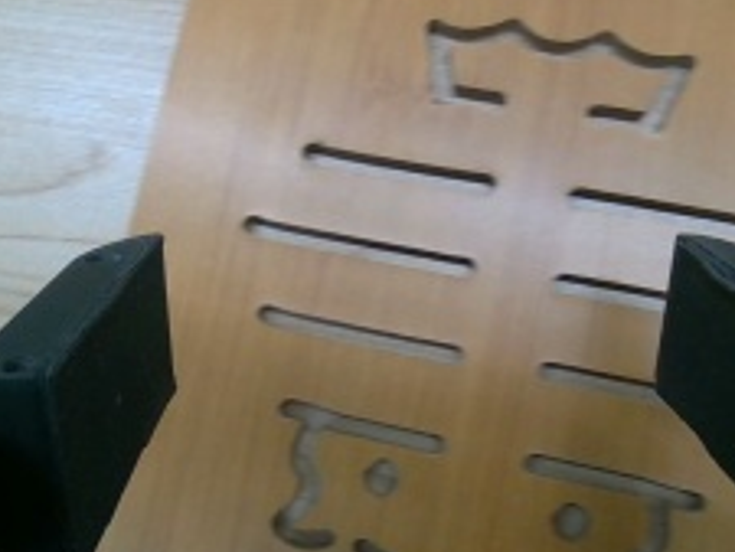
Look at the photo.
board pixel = (579, 249)
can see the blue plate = No.
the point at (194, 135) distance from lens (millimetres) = 134
